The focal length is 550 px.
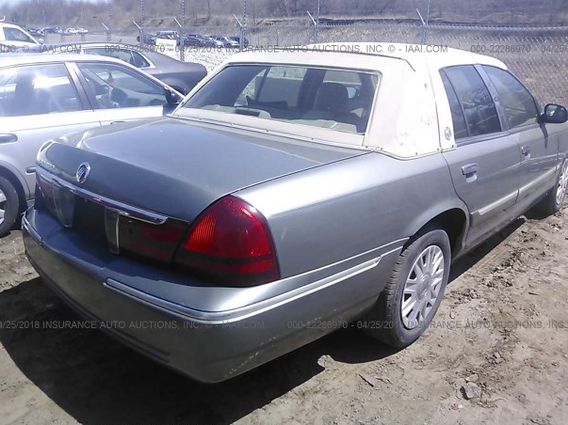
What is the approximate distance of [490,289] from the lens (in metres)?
4.08

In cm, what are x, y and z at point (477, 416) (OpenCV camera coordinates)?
(96, 102, 273)

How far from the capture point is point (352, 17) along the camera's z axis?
20669mm

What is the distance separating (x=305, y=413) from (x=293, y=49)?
8.00ft

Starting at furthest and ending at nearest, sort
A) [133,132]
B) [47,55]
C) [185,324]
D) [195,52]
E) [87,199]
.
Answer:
1. [195,52]
2. [47,55]
3. [133,132]
4. [87,199]
5. [185,324]

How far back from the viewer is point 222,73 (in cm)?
399

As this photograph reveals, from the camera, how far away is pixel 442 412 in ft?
9.00

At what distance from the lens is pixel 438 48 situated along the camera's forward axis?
4.26 m

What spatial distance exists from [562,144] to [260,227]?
4.02 m

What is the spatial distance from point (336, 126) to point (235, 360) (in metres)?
1.50

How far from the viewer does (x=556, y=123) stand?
4.71 meters

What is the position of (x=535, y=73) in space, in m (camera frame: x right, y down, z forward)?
(6.50, -3.59, 14.21)

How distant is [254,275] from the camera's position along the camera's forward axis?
2.24 metres

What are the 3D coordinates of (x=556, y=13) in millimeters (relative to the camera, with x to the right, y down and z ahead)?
(13419, -9822, 27098)

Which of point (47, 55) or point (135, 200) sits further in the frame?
point (47, 55)

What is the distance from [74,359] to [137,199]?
1.19 m

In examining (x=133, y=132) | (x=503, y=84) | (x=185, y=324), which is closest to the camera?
(x=185, y=324)

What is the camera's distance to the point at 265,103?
3.53 metres

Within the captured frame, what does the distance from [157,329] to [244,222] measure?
0.57 m

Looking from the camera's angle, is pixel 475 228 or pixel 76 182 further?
pixel 475 228

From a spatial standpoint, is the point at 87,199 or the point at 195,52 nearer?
the point at 87,199

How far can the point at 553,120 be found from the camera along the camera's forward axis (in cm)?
455

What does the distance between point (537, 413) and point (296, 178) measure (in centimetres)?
173
